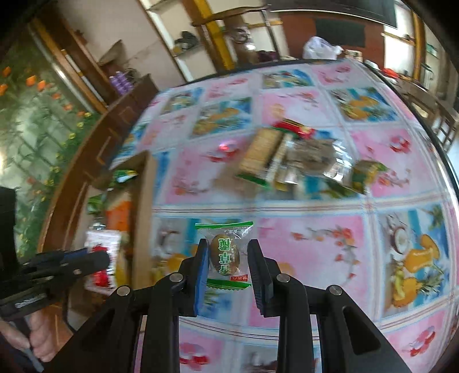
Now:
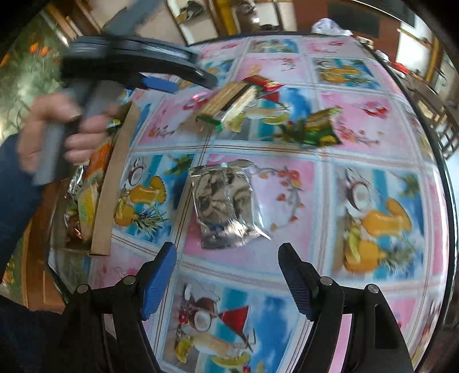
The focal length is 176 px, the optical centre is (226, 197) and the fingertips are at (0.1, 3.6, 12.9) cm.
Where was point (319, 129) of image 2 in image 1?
[363, 181]
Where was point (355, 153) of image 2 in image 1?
[392, 198]
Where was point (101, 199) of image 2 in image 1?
[136, 268]
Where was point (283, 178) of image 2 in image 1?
[338, 238]
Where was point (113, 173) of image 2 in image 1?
[142, 238]
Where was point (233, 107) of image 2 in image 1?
[276, 162]
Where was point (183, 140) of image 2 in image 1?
[221, 200]
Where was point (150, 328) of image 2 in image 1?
out of view
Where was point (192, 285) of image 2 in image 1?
[261, 353]
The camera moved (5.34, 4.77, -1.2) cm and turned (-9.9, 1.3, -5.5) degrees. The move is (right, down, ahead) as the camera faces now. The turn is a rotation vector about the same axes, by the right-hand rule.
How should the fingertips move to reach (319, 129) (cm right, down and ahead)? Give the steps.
Match in image 1: (363, 181)
Lens distortion: too large to triangulate
Depth by eye ~ 16.6 cm
Right of the camera ~ 10.3 cm
Down from the camera ~ -7.6 cm
Offset = (right, down, depth) - fingertips = (10.3, -7.6, 16.6) - (0.1, 3.6, 12.9) = (10.2, -11.2, 3.7) cm
Would the fingertips close on that exact spot? no
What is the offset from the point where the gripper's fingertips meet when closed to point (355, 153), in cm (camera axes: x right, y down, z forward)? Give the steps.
Match in image 1: (392, 198)
Lens distortion: too large to triangulate
Depth by eye ~ 16.5 cm
Right of the camera ~ 15.4 cm
Down from the camera ~ -5.3 cm
Offset = (right, down, depth) - fingertips = (15.4, -5.3, 16.5) - (0.1, 3.6, 12.9) = (15.3, -8.9, 3.6) cm
Would the fingertips close on that exact spot? no
